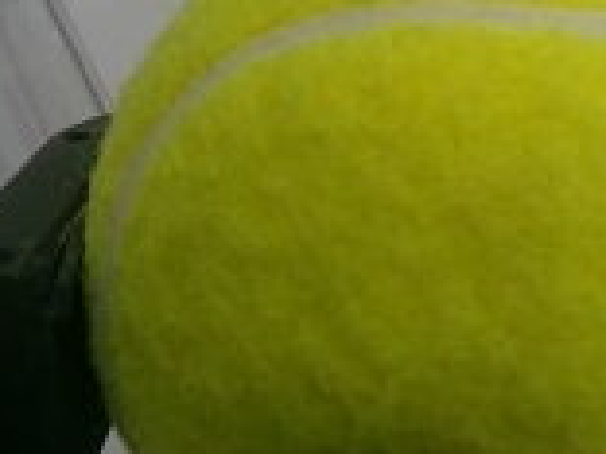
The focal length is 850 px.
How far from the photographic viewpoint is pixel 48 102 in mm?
254

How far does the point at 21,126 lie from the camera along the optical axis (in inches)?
9.83

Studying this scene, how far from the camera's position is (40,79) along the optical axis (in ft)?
0.839

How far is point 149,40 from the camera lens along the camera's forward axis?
0.875 ft
